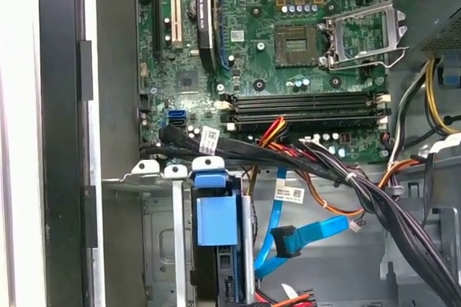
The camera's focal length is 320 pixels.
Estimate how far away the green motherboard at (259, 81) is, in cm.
31.4
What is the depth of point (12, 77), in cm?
33.8
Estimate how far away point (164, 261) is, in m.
0.325
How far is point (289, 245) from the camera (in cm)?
22.2
